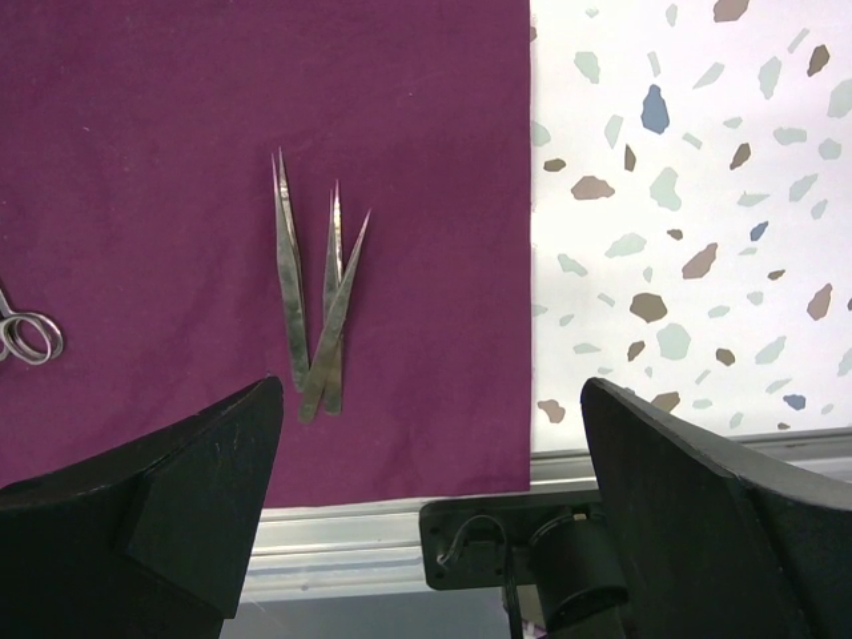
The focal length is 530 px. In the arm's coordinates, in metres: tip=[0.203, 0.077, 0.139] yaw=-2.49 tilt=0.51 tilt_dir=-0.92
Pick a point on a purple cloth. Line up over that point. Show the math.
Purple cloth: pixel (147, 112)
Going straight down, the gripper lands at: (435, 272)
Error right in the picture ~ -0.131 m
Error up in the picture ~ 0.077 m
Picture right, in the arm's axes = (cos(yaw), sin(yaw)) = (cos(-2.49), sin(-2.49)) = (-0.795, -0.606)
Picture up, in the arm's axes = (-sin(yaw), cos(yaw)) = (0.606, -0.795)
Move = error right * picture right + error up * picture up = -0.131 * (-0.795, -0.606) + 0.077 * (0.606, -0.795) = (0.151, 0.018) m
Goal = tip + move = (0.203, 0.077) + (0.151, 0.018) = (0.354, 0.095) m
Distance to move = sqrt(0.151**2 + 0.018**2) = 0.152 m
Lined up before the move (within 0.02 m)? 0.152 >= 0.02, so no
